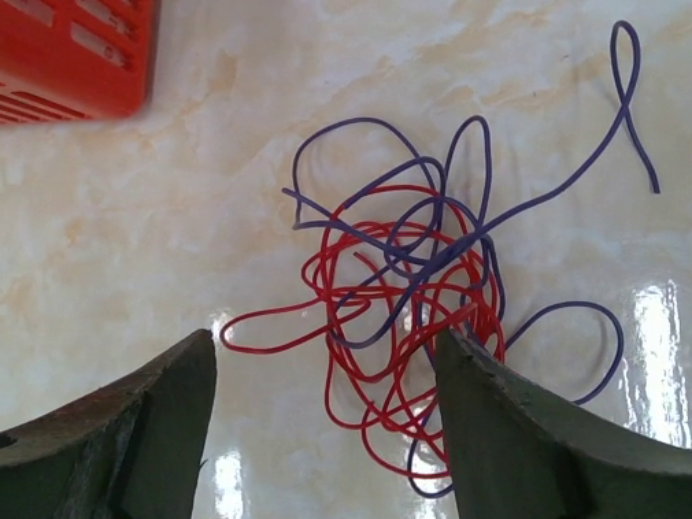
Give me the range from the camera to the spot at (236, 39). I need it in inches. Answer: 10.0 in
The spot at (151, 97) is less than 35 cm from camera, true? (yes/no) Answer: Yes
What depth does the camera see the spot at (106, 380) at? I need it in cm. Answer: 25.8 cm
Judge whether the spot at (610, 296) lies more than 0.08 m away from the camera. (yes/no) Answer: Yes
